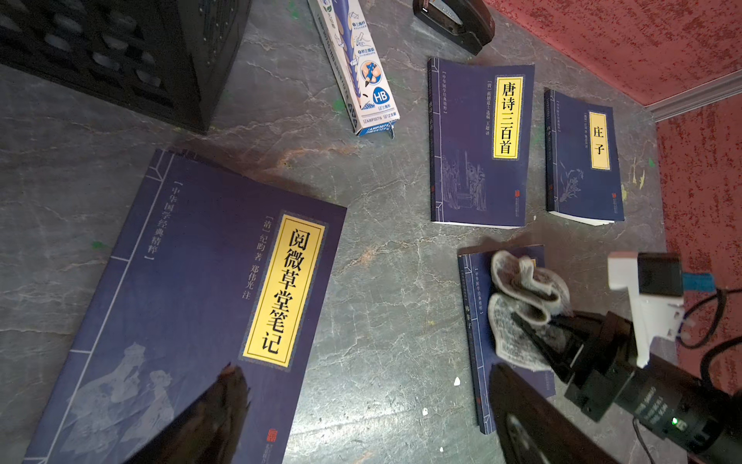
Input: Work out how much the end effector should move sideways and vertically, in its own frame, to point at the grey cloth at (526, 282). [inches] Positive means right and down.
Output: 6.9, 3.5
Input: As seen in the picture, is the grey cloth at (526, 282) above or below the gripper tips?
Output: above
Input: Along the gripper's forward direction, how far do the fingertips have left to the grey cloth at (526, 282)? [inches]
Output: 6.6
